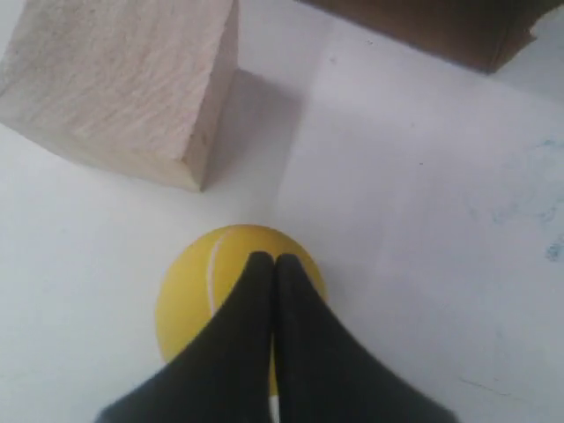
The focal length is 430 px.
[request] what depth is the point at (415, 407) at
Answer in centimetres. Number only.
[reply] 6.1
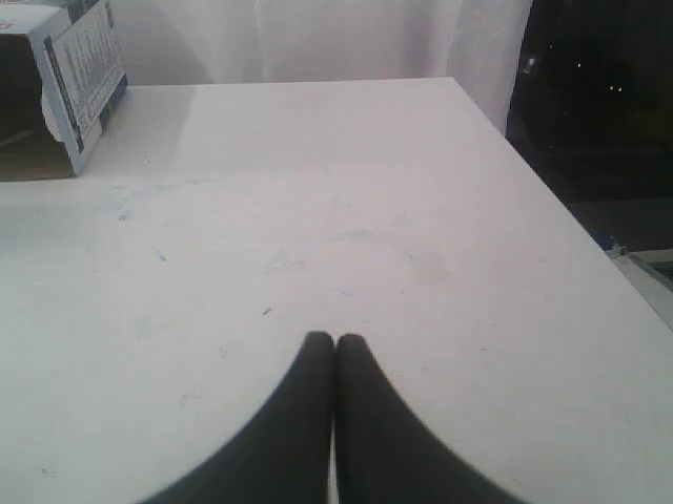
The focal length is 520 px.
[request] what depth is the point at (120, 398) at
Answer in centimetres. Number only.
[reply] 29.1
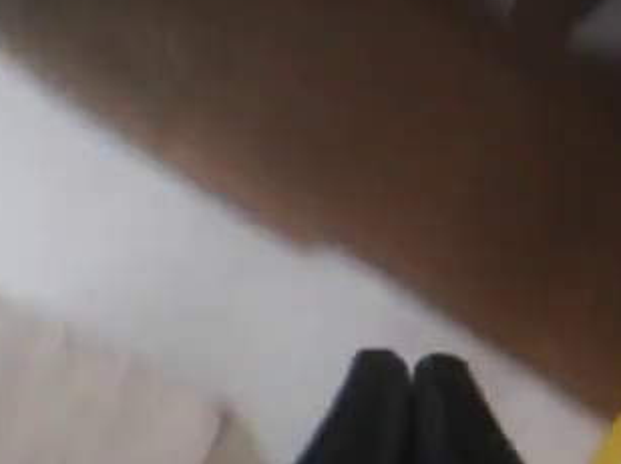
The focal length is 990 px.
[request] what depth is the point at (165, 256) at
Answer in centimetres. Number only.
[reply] 19.4
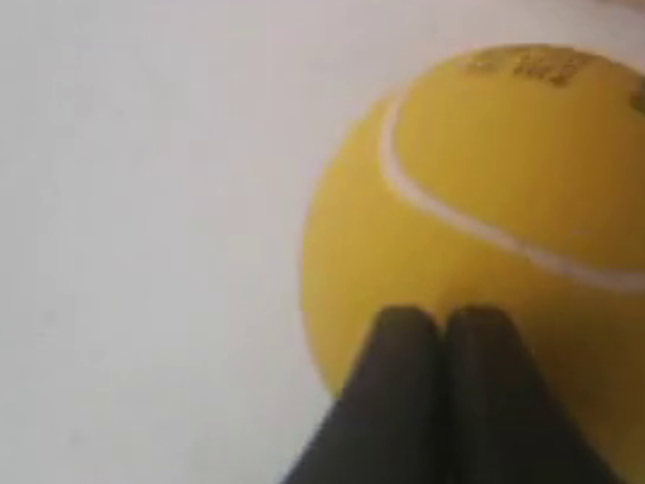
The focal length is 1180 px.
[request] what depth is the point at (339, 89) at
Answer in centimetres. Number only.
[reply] 17.9
